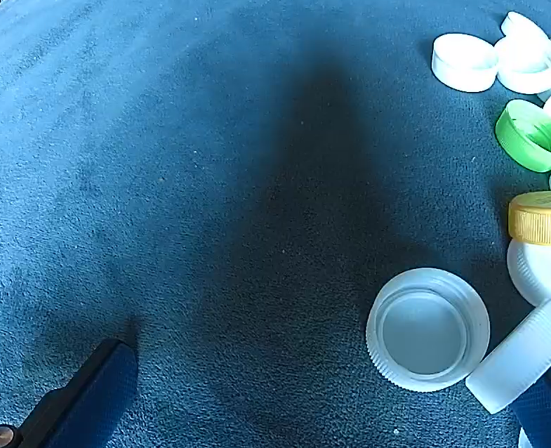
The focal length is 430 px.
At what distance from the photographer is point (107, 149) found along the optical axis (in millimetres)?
151

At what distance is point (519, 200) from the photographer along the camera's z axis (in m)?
0.116

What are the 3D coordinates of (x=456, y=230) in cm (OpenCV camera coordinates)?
(5.7, 0.2, 12.7)

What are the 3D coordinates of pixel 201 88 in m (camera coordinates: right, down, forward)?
(-0.031, -0.055, 0.169)

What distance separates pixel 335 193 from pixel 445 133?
0.175 ft

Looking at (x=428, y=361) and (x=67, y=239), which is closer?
(x=428, y=361)

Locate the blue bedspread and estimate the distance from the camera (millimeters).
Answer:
[244, 41], 190 millimeters

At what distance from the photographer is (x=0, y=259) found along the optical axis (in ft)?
0.409

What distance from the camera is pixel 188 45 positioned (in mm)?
189

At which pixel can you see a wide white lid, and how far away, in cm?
(427,331), 10.9 cm

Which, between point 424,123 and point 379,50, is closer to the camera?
point 424,123

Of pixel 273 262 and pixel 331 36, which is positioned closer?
pixel 273 262

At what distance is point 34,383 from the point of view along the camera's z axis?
10.2 cm

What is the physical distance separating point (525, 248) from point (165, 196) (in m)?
0.113

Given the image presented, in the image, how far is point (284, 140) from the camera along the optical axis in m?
0.152

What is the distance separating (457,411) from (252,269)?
69mm

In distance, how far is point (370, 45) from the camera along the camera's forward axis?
18.7cm

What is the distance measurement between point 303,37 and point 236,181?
0.306 feet

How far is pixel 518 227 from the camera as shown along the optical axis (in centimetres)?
11.3
